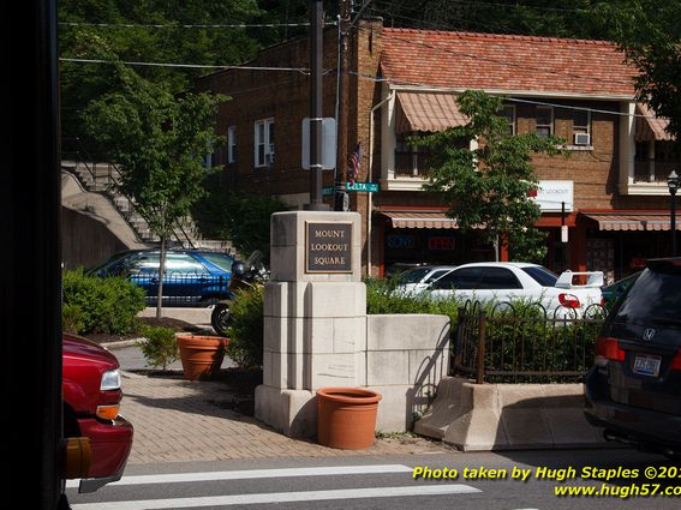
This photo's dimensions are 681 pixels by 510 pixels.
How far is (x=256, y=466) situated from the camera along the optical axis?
30.6ft

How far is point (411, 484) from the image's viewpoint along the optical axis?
28.2 ft

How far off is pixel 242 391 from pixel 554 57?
26.6 meters

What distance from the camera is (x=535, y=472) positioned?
29.9ft

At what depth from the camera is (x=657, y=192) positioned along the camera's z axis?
121 ft

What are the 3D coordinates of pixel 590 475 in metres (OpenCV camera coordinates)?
(2.21, 1.96, 8.92)

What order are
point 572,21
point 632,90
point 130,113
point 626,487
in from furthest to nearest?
point 572,21, point 632,90, point 130,113, point 626,487

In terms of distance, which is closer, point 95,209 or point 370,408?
point 370,408

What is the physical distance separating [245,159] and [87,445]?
39.0 meters

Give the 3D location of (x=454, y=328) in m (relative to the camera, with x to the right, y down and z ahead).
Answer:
(1.31, 0.84, 11.55)

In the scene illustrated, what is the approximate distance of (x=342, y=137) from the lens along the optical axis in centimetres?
2902

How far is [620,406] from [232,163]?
3468cm

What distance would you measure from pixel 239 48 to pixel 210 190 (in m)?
11.1

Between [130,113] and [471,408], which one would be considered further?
[130,113]

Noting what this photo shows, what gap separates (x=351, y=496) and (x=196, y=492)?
127 centimetres

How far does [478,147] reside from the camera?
3254 cm

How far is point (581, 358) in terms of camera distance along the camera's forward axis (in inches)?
433

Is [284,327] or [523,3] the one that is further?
[523,3]

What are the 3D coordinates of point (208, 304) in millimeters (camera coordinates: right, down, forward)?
(-3772, 1406, 28572)

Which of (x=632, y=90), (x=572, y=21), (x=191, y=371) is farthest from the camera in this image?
(x=572, y=21)

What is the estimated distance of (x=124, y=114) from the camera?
2408 centimetres

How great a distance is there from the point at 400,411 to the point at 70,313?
894 centimetres

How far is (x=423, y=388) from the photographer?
36.6 ft
